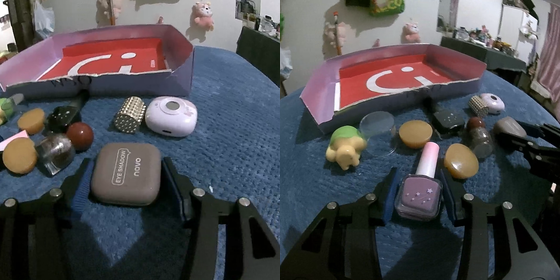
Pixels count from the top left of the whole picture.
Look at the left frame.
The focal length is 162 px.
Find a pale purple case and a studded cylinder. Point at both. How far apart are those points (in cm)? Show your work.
Pale purple case: at (170, 116), depth ≈ 14.4 cm
Studded cylinder: at (129, 115), depth ≈ 14.8 cm
Gap in the image plane ≈ 3.7 cm
Depth gap = 14.8 - 14.4 = 0.4 cm
Straight-line distance = sqrt(gap in the image plane^2 + depth gap^2) = sqrt(3.7^2 + 0.4^2) = 3.7 cm
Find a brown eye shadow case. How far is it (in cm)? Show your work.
Location: (126, 173)
Edge pixels: (92, 172), (161, 176)
Apparent span = sqrt((161 - 92)^2 + (176 - 172)^2) = 69 px
True span ≈ 4.6 cm
Distance = focal length * true span / apparent span = 162 * 4.6 / 69 = 10.8 cm
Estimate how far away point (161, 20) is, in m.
1.11
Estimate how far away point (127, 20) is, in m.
1.18
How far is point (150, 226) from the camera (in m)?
0.09
